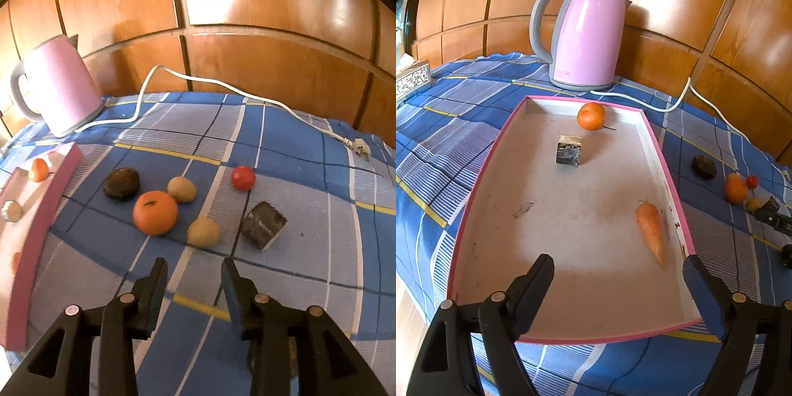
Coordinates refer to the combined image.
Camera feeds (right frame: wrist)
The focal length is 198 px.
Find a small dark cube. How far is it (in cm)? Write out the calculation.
Location: (569, 149)
Opposite edges: (567, 165), (570, 135)
Size in pixels = √((570 − 567)² + (165 − 135)²) = 30 px
True size ≈ 3.1 cm
Distance from the camera = focal length × true size / size in pixels = 198 × 3.1 / 30 = 20.5 cm
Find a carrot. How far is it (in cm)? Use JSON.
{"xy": [650, 229], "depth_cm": 17.0}
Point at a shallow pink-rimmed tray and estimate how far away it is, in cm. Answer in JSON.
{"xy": [670, 183], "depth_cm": 19.6}
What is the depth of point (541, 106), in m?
0.256
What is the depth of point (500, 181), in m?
0.174
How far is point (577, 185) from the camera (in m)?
0.198
